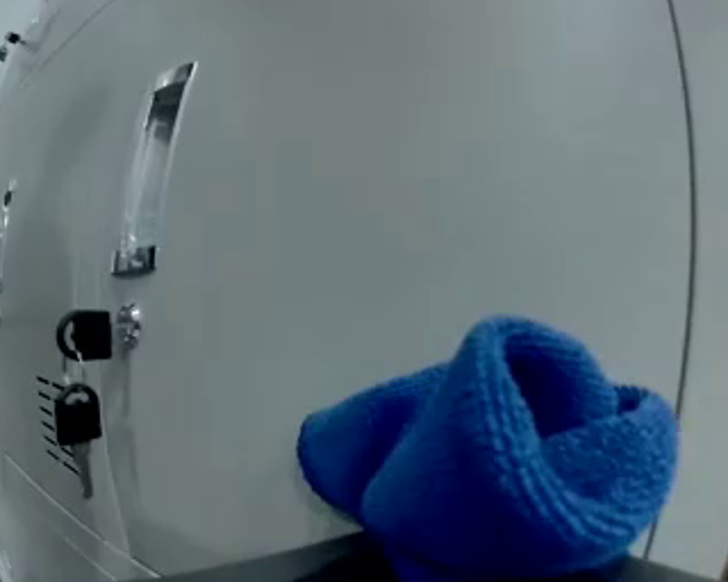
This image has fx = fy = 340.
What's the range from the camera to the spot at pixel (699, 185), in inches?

roughly 2.7 in

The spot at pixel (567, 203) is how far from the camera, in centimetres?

roughly 8.4 cm

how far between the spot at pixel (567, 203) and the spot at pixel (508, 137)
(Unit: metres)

roughly 0.027 m

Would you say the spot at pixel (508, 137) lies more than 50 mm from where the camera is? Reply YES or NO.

YES

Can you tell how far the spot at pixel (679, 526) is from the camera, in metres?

roughly 0.056 m

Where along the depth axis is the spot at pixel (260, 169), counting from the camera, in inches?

roughly 5.2 in

